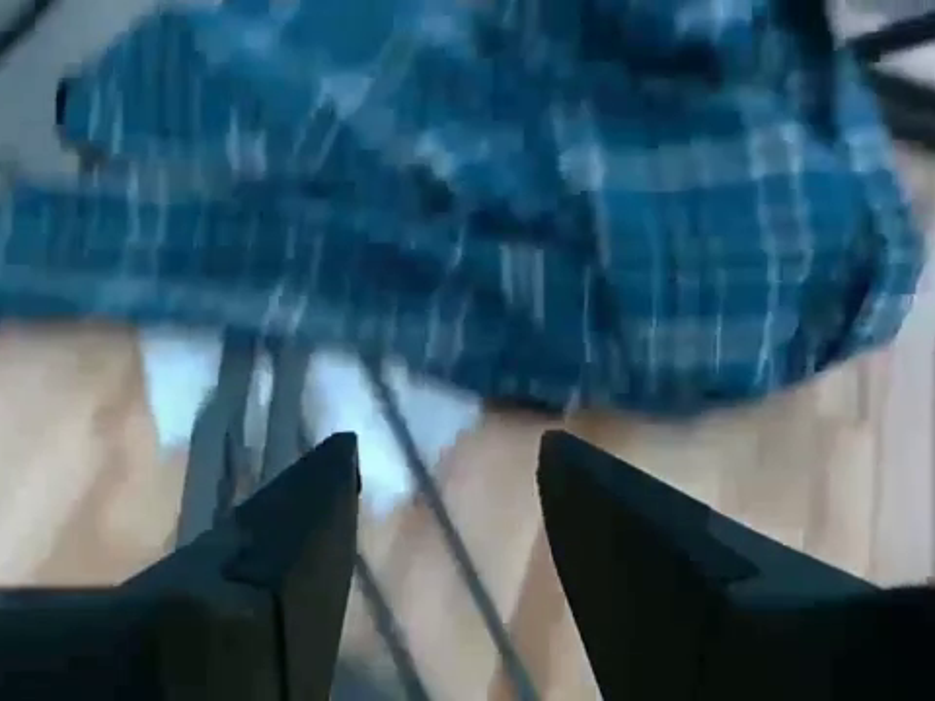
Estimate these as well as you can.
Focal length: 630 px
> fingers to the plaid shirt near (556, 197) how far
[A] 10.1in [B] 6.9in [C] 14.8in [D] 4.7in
[C]
